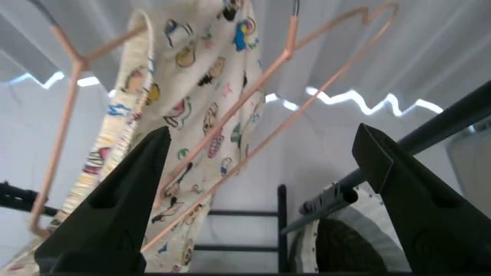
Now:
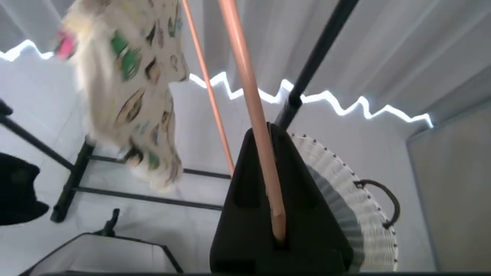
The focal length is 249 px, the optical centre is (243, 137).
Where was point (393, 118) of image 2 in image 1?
[425, 112]
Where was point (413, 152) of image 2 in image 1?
[451, 146]
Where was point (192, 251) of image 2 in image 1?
out of view
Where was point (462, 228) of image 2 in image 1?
out of view
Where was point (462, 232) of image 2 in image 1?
out of view
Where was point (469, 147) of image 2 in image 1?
out of view
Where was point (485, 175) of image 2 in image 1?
out of view
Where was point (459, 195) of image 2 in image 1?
out of view
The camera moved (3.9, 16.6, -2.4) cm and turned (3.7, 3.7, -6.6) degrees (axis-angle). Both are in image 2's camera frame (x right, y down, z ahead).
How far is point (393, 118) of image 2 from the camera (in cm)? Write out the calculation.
Match in image 1: (425, 112)
Lens distortion: small
Without the rotation = (425, 112) rotated by (-3.7, -3.7, 6.6) degrees = (402, 148)
Disparity in y = 148 - 118 = 30 px
Pixels from centre = 148 - 137 = 11 px
Depth = (focal length × move down - pixels from centre × move ahead) / disparity = (249 × 16.6 - 11 × (-2.4)) / 30 = (4133.4 - (-26.4)) / 30 = 4159.8 / 30 = 138.7 cm
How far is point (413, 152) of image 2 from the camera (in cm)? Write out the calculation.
Match in image 1: (451, 146)
Lens distortion: small
Without the rotation = (451, 146) rotated by (-3.7, -3.7, 6.6) degrees = (423, 183)
Disparity in y = 183 - 152 = 31 px
Pixels from centre = 183 - 137 = 46 px
Depth = (focal length × move down - pixels from centre × move ahead) / disparity = (249 × 16.6 - 46 × (-2.4)) / 31 = (4133.4 - (-110.4)) / 31 = 4243.8 / 31 = 136.9 cm
